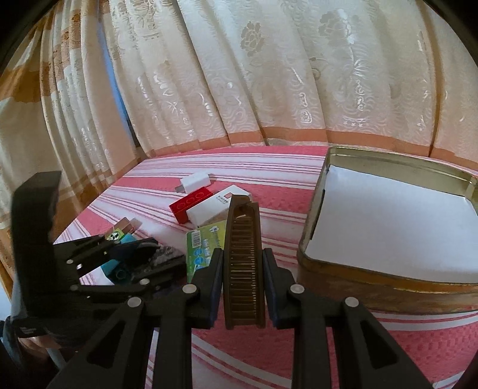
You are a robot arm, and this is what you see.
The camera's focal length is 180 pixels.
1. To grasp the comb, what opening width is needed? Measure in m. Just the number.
0.023
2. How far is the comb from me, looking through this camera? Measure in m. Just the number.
0.118
